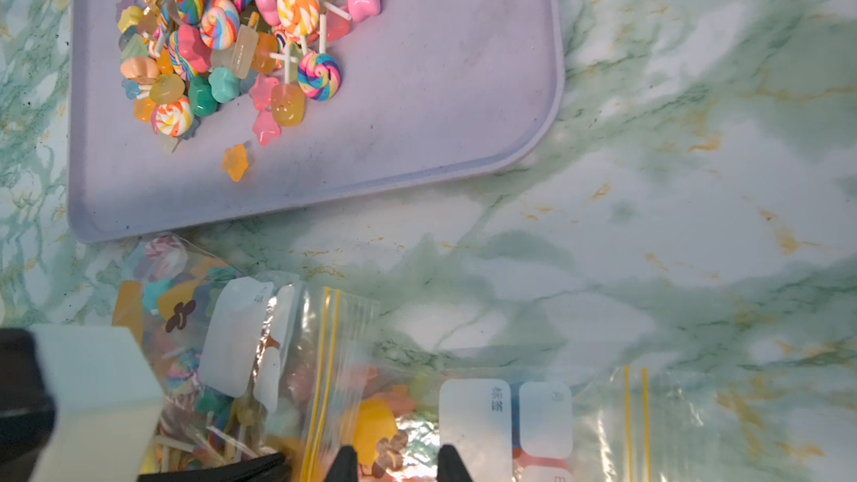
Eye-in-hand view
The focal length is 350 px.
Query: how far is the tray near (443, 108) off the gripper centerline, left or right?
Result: Right 2.7 centimeters
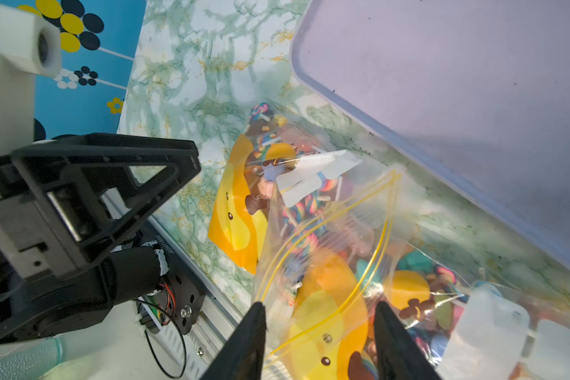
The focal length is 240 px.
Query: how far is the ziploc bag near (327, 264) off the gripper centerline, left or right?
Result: Right 1.0 centimeters
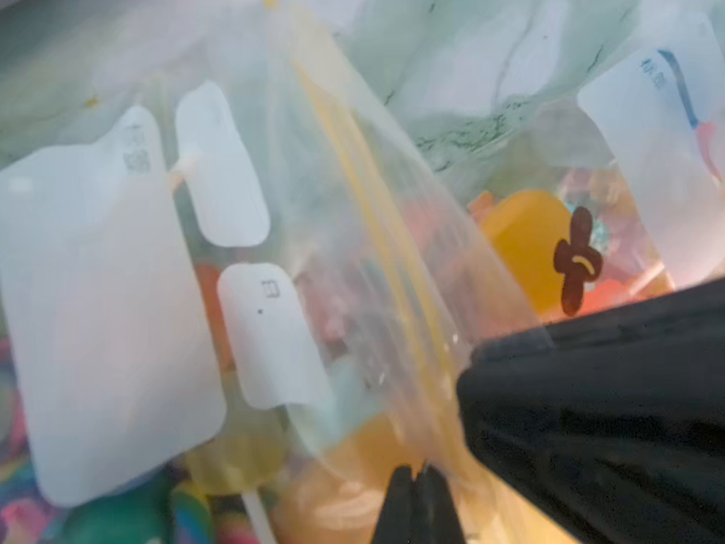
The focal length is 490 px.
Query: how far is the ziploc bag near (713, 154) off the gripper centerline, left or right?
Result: Right 8.4 centimeters
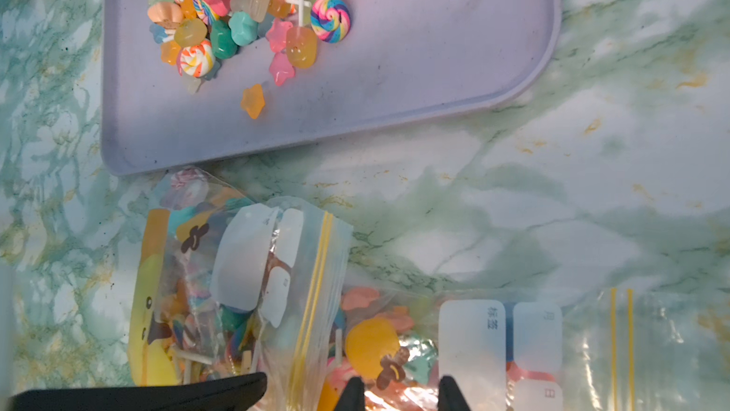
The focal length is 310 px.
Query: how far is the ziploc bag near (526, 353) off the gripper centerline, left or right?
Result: Right 5.6 centimeters
